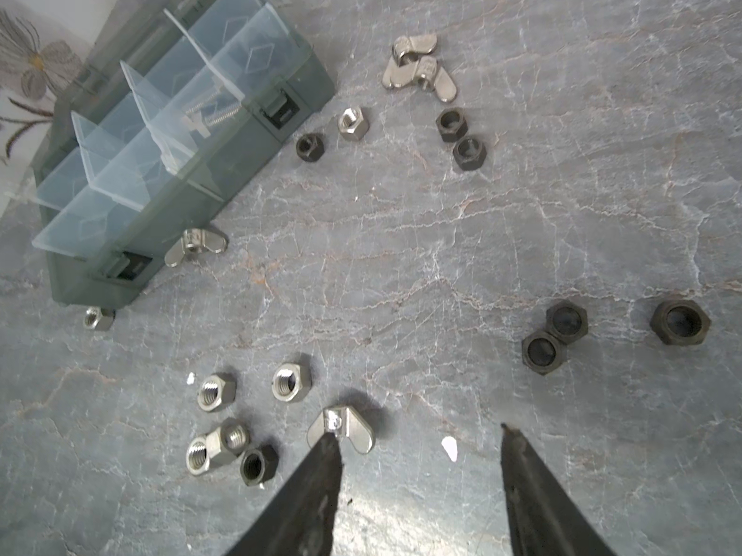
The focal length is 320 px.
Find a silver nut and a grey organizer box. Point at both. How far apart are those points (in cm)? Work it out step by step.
Silver nut: pixel (216, 392), depth ≈ 24.8 cm
Grey organizer box: pixel (179, 131), depth ≈ 29.3 cm
Offset in the image plane ≈ 21.8 cm
Depth offset = 29.3 - 24.8 = 4.5 cm
Distance = √(offset in the image plane² + depth offset²) = √(21.8² + 4.5²) = 22.3 cm
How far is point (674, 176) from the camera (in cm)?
18.9
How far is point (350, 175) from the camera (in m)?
0.27
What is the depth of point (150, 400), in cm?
27.1
